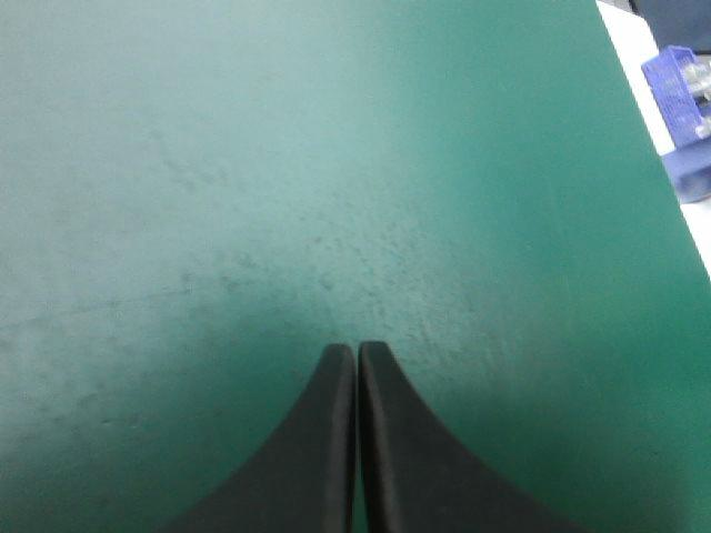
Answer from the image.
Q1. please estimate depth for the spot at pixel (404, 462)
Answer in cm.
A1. That's 7.3 cm.

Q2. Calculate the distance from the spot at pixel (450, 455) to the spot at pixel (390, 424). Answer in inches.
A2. I get 0.4 in.

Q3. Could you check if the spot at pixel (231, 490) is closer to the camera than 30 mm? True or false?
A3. false

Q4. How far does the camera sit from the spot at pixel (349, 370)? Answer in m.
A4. Roughly 0.103 m.

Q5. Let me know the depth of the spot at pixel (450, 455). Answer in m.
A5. Around 0.075 m.

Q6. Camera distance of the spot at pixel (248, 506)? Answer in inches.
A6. 2.5 in.

